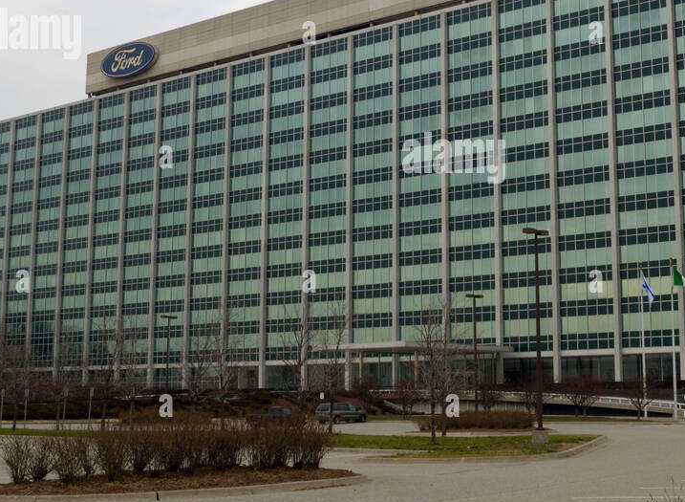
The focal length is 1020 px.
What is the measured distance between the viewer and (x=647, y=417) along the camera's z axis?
227 ft

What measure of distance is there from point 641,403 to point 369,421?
18878 mm

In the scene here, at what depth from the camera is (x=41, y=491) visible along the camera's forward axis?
19799mm

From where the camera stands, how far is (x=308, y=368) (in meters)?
73.0

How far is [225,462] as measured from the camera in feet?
75.3

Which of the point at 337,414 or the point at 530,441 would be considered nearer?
the point at 530,441

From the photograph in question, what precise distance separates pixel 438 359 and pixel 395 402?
25.2 meters

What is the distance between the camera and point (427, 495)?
19.9 metres

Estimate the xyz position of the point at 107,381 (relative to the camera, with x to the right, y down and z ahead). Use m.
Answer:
(-12.09, 6.71, 55.20)

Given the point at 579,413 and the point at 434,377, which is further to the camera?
the point at 579,413

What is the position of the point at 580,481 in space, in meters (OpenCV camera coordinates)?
(5.19, 5.04, 22.18)

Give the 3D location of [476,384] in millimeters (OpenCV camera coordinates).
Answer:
(8526, 8518, 65049)

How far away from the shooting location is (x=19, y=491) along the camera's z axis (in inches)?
781

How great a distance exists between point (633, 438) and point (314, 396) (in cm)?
1516

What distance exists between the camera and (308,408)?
44.6m

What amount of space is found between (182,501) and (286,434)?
16.6ft

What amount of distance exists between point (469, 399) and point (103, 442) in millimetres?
52984

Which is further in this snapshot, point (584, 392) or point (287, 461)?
point (584, 392)

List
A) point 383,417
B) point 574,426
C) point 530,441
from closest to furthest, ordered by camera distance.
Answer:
point 530,441 < point 574,426 < point 383,417

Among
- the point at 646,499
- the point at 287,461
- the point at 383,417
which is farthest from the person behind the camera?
the point at 383,417

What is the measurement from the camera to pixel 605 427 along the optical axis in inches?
2100

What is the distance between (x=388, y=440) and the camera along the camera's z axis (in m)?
39.7

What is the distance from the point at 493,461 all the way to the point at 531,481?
743 cm
